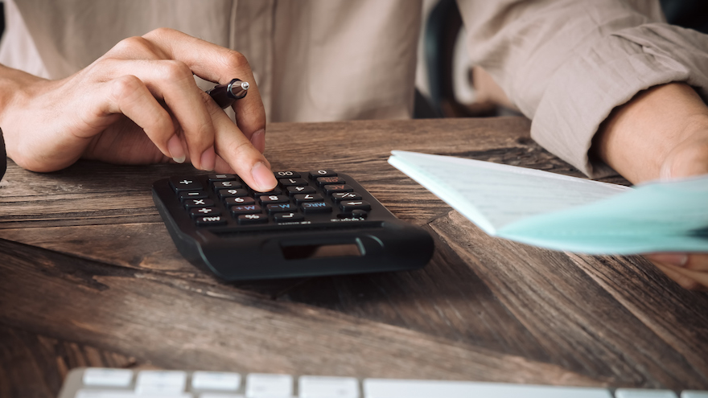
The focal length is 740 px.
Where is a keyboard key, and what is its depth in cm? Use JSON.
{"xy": [487, 393], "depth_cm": 26.6}
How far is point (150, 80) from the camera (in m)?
0.41
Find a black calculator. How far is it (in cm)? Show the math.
Position in the image: (287, 225)
Endpoints: (160, 212), (434, 244)
Apparent size = sqrt((434 - 160)^2 + (244 - 212)^2) = 276 px
Real size ≈ 12.8 cm
Distance = focal length * real size / apparent size = 740 * 12.8 / 276 = 34.3 cm
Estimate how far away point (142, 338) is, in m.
0.30
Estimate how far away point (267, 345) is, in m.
0.30
